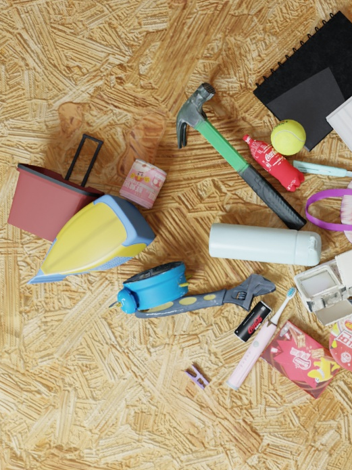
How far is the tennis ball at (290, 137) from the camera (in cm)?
116.0
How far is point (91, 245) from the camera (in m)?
1.073
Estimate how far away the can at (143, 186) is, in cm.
117.3
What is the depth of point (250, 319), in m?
1.155
